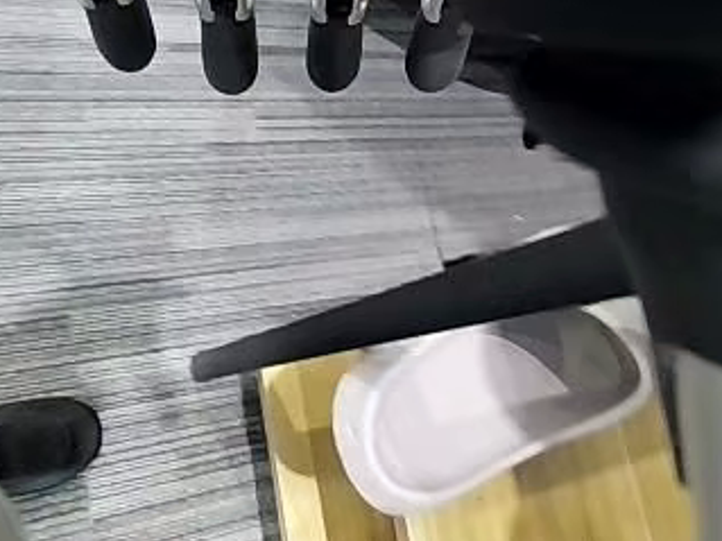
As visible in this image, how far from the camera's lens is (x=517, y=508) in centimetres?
36.9

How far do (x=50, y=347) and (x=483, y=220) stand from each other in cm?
48.0

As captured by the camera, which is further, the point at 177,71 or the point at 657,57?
the point at 177,71

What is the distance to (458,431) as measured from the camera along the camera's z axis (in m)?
0.349

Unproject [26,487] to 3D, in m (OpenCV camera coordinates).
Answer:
(-0.253, 0.164, 0.522)

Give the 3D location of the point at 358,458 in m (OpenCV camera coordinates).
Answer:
(-0.002, 0.085, 0.334)

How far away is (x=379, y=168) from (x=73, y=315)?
1.154 ft

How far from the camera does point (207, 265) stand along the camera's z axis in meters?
0.644

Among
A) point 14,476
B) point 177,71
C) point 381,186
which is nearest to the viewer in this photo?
point 14,476

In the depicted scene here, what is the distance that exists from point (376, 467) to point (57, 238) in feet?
1.265

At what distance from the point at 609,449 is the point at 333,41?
0.292 m

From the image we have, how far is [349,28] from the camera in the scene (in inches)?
6.95

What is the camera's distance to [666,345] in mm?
73

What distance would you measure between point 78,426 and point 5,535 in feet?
1.428

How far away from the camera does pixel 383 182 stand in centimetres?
76.1

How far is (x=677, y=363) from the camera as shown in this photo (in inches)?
2.84

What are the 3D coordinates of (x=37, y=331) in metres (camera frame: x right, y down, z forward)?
(-0.267, 0.051, 0.563)

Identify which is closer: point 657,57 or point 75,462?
point 657,57

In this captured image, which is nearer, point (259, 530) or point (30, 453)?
point (30, 453)

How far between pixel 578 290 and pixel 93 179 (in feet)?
1.667

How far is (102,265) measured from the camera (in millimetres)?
598

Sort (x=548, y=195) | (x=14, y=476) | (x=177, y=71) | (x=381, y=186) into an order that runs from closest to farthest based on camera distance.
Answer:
(x=14, y=476) → (x=177, y=71) → (x=381, y=186) → (x=548, y=195)

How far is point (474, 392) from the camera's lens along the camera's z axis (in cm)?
35.6
